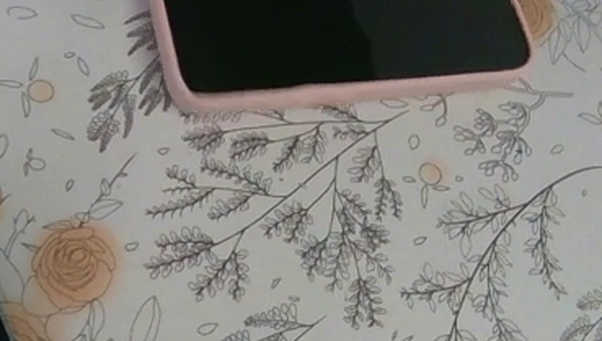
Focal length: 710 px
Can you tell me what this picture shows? A phone-like device with a dark screen and a pink case lies on a white surface printed with leafy branches and orange flowers.
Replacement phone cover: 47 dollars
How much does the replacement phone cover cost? The replacement phone cover costs 47 dollars.
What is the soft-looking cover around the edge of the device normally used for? It is normally used to protect the device from bumps and scratches.
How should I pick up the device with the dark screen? Gently, by its edges.
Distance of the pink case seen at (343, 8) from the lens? Close to 290 millimeters.
